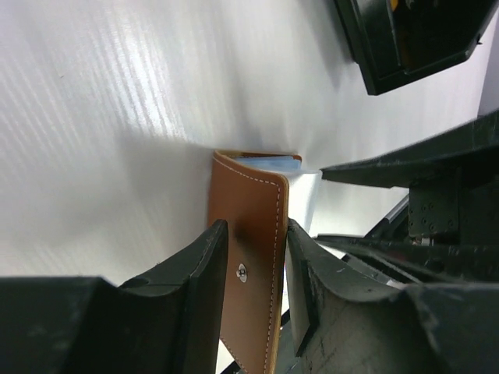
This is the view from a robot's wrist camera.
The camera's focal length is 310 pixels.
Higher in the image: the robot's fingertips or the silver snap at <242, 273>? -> the robot's fingertips
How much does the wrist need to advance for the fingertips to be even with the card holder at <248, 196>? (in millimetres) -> 11 mm
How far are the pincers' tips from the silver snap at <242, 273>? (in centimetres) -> 2.7 cm
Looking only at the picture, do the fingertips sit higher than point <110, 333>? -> yes
